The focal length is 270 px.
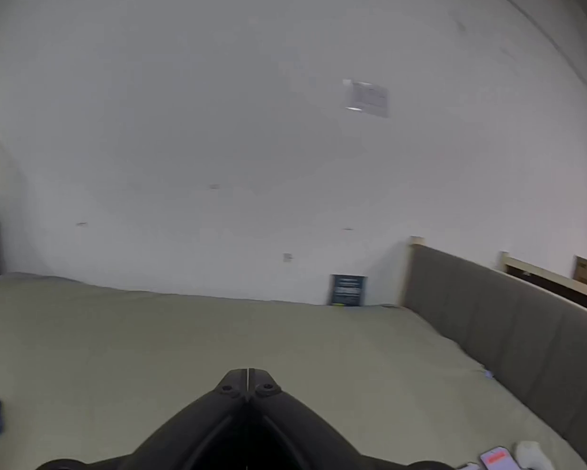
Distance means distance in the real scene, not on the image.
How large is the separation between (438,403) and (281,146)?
42.77 inches

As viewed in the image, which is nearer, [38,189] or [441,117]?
[38,189]

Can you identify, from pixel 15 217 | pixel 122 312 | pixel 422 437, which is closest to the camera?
pixel 422 437

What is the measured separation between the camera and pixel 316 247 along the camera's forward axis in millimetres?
1230

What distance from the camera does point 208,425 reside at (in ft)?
0.21

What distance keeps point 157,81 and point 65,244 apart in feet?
2.96

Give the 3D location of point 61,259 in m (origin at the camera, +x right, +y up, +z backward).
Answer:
(-1.133, -0.098, -0.982)

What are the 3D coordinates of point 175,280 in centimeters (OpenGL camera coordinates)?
(-52.8, -20.3, -111.6)

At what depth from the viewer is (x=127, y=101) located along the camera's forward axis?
96.9 cm

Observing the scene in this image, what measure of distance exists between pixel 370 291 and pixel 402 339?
45.7 centimetres

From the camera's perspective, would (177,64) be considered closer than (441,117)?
Yes

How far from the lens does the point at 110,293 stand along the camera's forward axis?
896mm

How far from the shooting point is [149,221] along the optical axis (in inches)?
41.89

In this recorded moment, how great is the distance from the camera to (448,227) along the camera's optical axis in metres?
1.37

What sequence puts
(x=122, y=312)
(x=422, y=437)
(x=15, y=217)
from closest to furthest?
(x=422, y=437)
(x=122, y=312)
(x=15, y=217)

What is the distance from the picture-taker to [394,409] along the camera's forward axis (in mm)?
509

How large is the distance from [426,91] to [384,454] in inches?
62.17

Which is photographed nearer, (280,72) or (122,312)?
(122,312)

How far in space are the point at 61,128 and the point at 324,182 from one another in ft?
4.27

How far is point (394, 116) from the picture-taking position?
1.23 metres

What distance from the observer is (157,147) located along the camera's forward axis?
1.03 m

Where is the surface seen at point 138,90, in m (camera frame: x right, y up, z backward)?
(-0.666, 0.682, -0.974)

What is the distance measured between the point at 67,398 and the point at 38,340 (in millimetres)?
281
